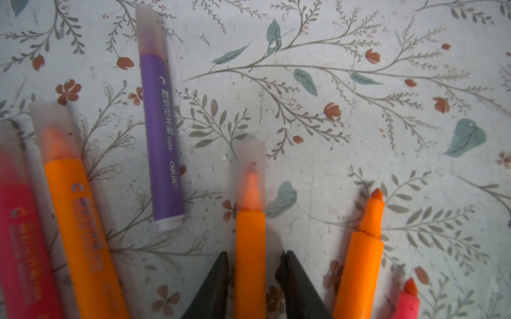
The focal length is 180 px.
Counting only the direction the gripper points, the purple pen seen at (158, 104) is ahead of the jaw tips by 43 millimeters.
The translucent pen cap seen at (56, 138) sits 126 millimeters from the gripper's fingertips.
The TCP, moving up or down in the tool frame to center on the orange pen seen at (355, 295), needs to go 6 millimeters down.
